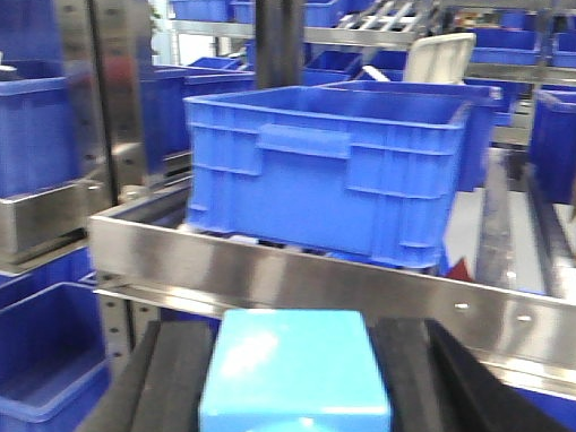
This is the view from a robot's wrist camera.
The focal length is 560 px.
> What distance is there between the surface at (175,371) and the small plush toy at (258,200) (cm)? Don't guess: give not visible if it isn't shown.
not visible
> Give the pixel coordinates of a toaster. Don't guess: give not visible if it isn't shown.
not visible
> The light-blue block at (295,369): more than 4 cm from the lens or not? Don't guess: give not visible if it isn't shown.
yes
> Less than 29 cm between the lens and the blue bin at (324,172)? Don't guess: give not visible if it isn't shown.
no
> Give the depth of the surface at (551,297) relative to the camera. Answer in cm.
That's 62.1 cm.
> Give the depth of the surface at (61,10) relative to the camera. Answer in cm.
Maybe 73.3 cm.
